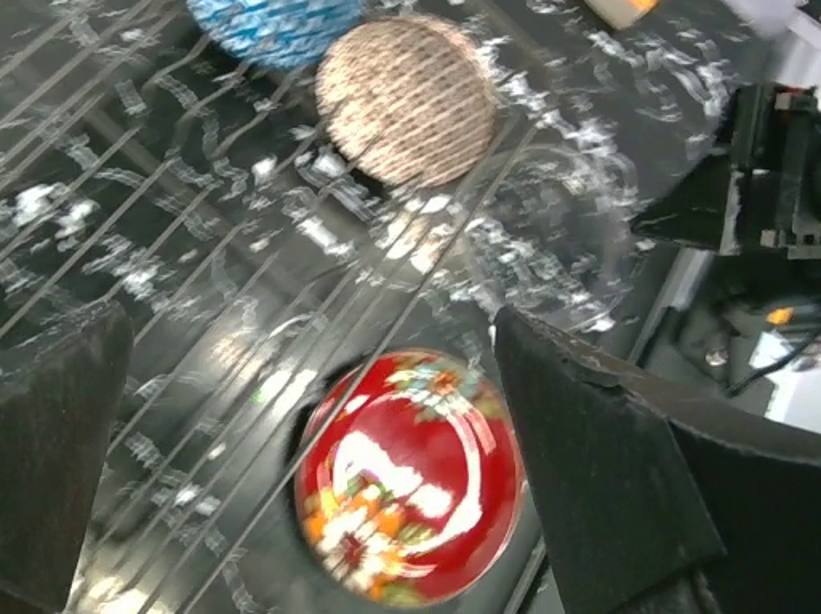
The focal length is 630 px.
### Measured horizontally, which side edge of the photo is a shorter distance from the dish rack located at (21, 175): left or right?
Left.

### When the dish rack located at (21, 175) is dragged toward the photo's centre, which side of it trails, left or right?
Left.

